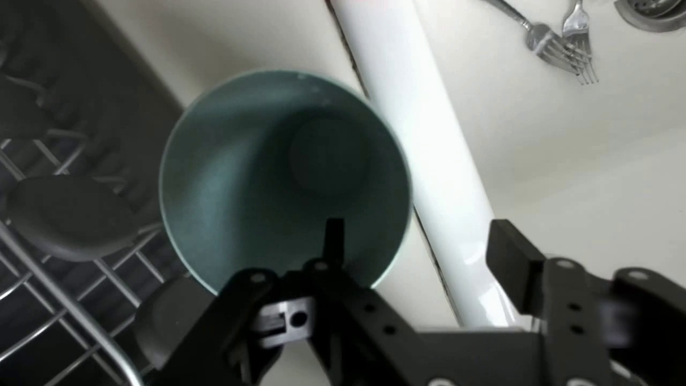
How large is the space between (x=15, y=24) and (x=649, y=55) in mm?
541

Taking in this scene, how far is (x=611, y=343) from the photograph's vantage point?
0.382ft

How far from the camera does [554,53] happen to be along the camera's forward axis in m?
0.405

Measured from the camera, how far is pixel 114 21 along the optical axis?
25.5 centimetres

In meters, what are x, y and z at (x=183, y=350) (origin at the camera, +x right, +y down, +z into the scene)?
(-0.036, 0.034, 0.087)

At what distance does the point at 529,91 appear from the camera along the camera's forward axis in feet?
1.354

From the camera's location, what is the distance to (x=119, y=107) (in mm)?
247

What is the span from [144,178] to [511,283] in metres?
0.222

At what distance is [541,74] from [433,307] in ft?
0.928

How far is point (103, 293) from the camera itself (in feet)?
0.831

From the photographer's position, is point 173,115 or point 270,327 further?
point 173,115

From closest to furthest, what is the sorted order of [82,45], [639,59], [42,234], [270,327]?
[270,327] < [42,234] < [82,45] < [639,59]

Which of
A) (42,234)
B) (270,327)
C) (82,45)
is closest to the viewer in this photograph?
(270,327)

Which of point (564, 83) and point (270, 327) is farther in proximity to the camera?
point (564, 83)

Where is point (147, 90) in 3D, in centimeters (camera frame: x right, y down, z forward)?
(-12.5, -6.6, 24.7)

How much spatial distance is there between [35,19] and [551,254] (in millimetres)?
484

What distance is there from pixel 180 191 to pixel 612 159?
1.450 feet

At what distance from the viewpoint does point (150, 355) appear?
0.478 ft

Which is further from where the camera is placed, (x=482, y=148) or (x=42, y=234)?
(x=482, y=148)

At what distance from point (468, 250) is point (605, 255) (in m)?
0.265

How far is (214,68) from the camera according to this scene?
0.845ft

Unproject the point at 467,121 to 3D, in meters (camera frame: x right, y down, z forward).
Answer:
(0.129, -0.078, 0.416)

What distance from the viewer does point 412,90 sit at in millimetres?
237
